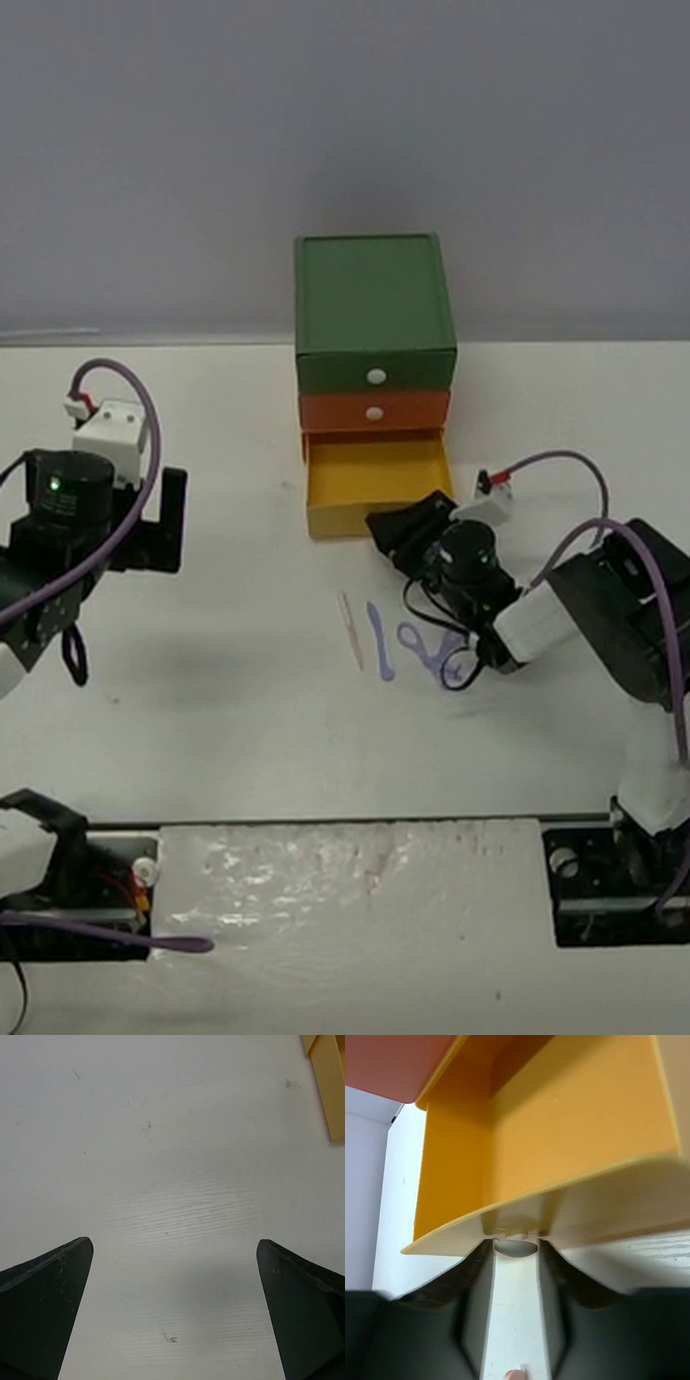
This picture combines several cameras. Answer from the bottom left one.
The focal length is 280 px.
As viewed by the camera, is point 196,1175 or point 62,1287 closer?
point 62,1287

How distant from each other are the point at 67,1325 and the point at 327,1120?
349mm

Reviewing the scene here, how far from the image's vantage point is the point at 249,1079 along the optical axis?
0.366m

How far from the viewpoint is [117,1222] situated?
367 millimetres

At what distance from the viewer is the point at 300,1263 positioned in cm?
10.2

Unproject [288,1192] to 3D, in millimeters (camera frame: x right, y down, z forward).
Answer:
(144, -19, 341)

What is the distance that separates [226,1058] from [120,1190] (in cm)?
22.5

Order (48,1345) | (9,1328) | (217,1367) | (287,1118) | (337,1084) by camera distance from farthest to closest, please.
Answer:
1. (287,1118)
2. (217,1367)
3. (337,1084)
4. (48,1345)
5. (9,1328)

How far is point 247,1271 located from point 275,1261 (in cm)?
22.7

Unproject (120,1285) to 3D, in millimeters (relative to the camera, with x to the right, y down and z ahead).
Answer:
(-65, 98, 355)

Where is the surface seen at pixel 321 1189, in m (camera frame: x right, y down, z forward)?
(0.182, -0.022, 0.335)

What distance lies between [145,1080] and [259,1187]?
0.212 m

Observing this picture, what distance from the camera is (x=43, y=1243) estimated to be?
37.7 centimetres

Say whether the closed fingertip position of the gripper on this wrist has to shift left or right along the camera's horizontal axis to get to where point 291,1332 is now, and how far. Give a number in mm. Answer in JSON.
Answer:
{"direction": "right", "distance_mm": 43}

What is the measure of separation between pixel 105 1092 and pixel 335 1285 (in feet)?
1.275

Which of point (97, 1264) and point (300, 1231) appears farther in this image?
point (97, 1264)

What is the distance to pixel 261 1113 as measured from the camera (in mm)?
358

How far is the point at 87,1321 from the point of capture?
1.167 feet

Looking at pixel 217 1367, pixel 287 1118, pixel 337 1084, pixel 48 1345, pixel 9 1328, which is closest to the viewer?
pixel 9 1328

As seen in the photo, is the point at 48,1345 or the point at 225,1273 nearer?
the point at 48,1345

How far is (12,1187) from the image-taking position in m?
0.395

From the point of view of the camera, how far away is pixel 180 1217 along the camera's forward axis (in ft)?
1.167

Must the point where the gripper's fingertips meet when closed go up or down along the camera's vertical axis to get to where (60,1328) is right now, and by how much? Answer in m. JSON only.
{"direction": "down", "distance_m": 0.029}

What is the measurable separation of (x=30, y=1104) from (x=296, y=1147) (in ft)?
1.214

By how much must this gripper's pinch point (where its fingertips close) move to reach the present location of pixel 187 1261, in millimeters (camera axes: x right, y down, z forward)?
(18, 48, 198)

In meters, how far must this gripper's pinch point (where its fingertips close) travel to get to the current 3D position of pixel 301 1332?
0.075

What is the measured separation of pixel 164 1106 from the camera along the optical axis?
0.378 meters
